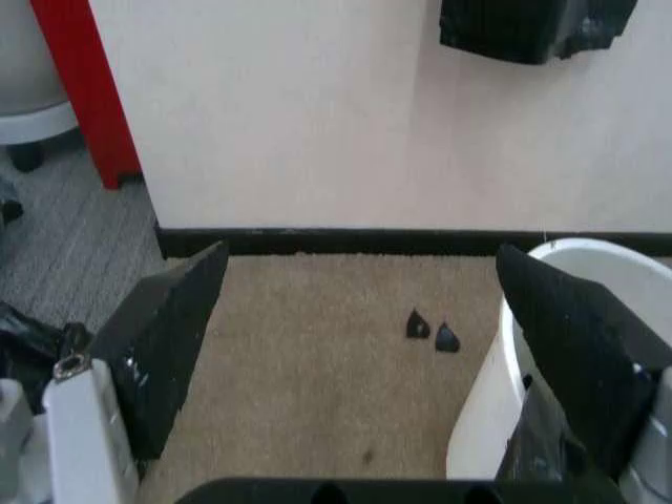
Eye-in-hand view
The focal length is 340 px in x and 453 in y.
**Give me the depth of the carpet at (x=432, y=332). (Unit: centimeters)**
About 63.1 cm.

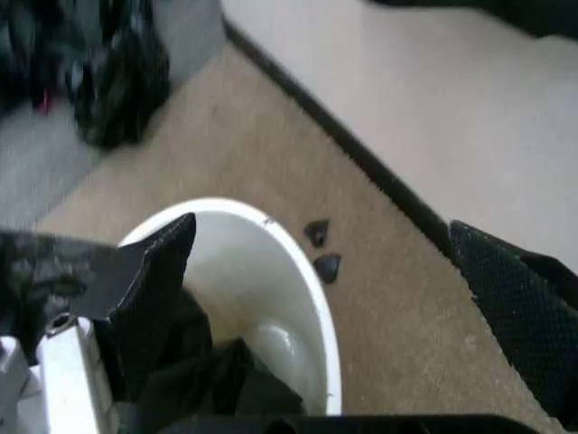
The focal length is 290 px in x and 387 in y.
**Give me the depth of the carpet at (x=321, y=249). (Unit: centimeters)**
About 54.9 cm.

